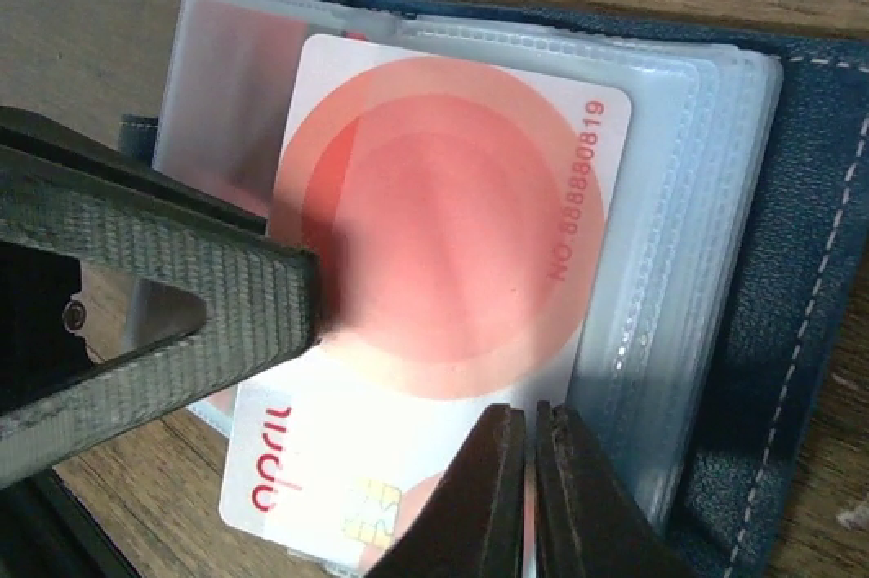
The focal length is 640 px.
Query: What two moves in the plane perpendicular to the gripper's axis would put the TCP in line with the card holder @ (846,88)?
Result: right by 41 millimeters and up by 51 millimeters
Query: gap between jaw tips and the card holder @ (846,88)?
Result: 67 millimeters
